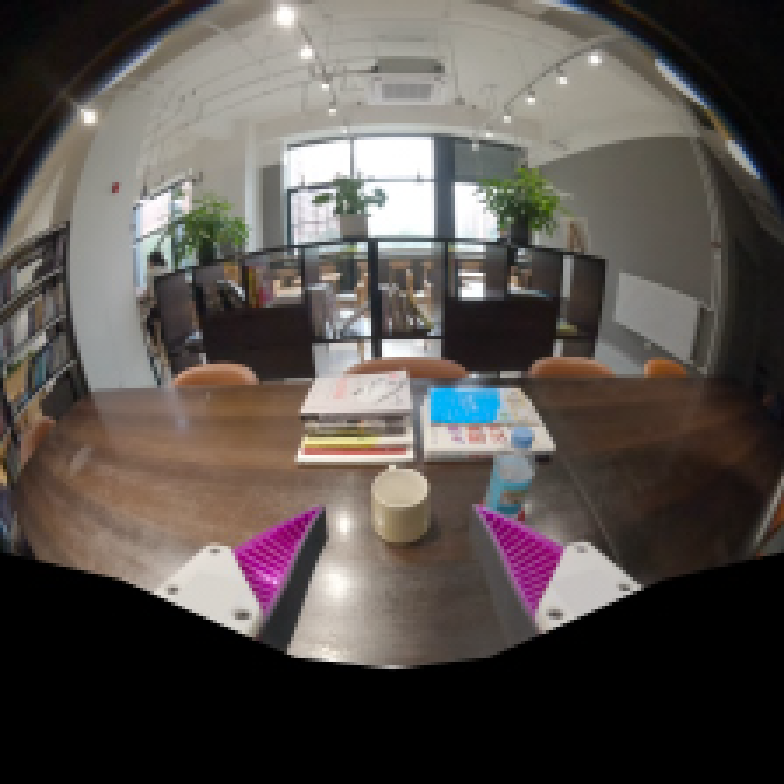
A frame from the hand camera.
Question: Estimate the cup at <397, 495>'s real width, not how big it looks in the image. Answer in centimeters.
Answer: 7.8 cm.

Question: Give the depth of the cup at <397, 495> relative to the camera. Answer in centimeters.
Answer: 44.7 cm.

